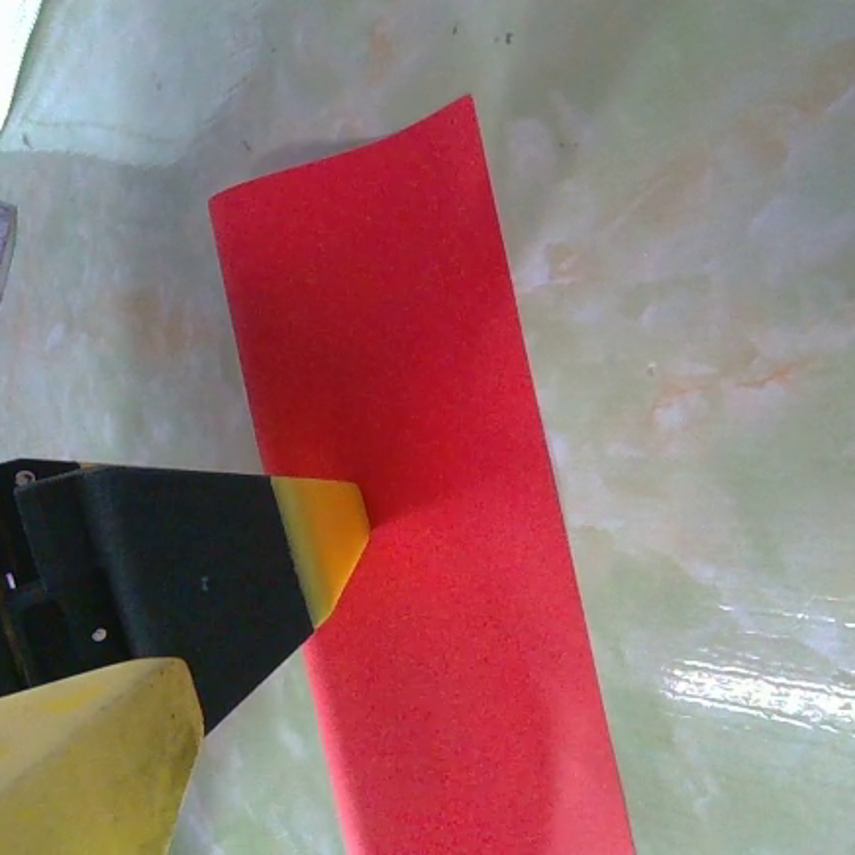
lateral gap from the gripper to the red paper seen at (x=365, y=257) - 0.049 m to the left
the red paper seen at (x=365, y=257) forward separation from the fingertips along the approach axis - 0.130 m
